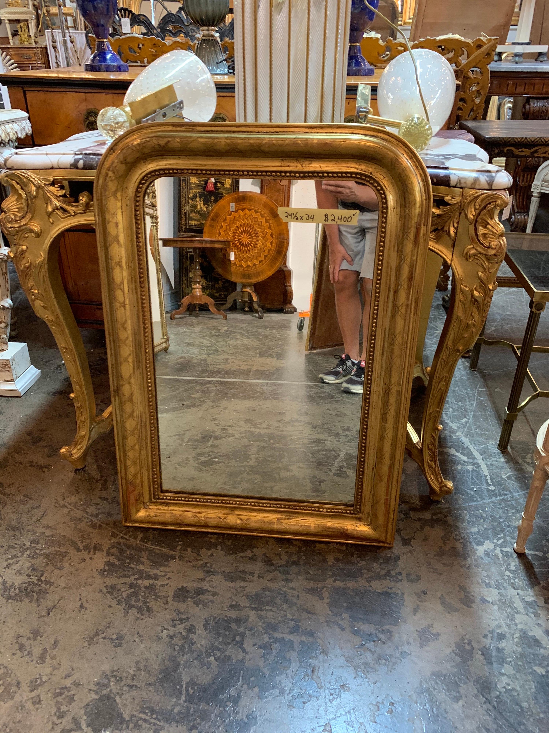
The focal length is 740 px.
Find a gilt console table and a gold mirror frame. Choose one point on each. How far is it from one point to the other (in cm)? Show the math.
Gilt console table: pixel (471, 281), depth ≈ 159.4 cm
Gold mirror frame: pixel (387, 314), depth ≈ 154.6 cm
Gap in the image plane ≈ 20.1 cm
Depth gap = 159.4 - 154.6 = 4.8 cm
Distance = √(gap in the image plane² + depth gap²) = √(20.1² + 4.8²) = 20.7 cm
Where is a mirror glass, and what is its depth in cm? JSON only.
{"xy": [262, 333], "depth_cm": 170.9}
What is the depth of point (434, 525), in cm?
183.0
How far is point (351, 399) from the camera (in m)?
1.67
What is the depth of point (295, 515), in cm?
176.4
